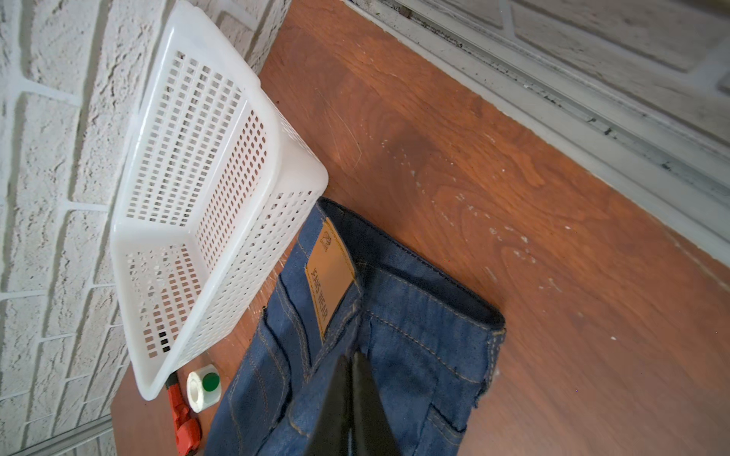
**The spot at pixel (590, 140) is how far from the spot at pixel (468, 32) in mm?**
144

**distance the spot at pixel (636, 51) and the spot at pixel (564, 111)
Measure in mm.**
64

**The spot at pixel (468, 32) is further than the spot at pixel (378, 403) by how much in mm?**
178

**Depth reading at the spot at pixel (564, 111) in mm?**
204

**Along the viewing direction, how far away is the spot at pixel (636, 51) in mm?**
141

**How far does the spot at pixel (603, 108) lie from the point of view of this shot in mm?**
191

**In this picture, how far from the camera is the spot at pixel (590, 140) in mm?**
193

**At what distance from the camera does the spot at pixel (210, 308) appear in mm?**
252

